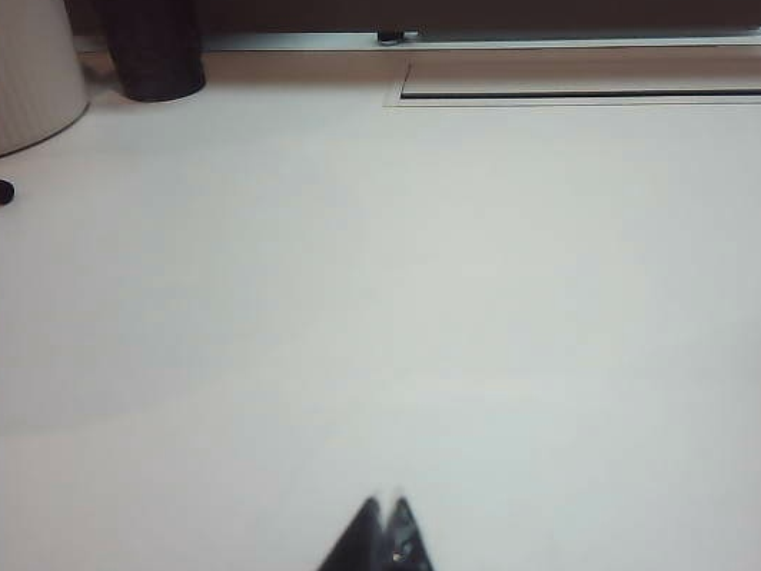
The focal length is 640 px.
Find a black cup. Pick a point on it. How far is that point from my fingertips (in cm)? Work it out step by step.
Where the fingertips would meet: pixel (393, 519), depth ~ 21.8 cm
Black cup: pixel (155, 37), depth ~ 55.9 cm
Ahead = object depth - fingertip depth = 55.9 - 21.8 = 34.1 cm
Right of the fingertips ~ -23.4 cm
Down from the fingertips ~ -28.2 cm
Total distance = sqrt(ahead**2 + right**2 + down**2) = sqrt(34.1**2 + (-23.4)**2 + (-28.2)**2) = 50.1 cm
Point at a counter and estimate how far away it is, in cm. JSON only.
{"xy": [411, 294], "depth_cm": 34.0}
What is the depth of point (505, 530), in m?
0.226
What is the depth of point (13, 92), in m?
0.478
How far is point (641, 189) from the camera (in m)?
0.426
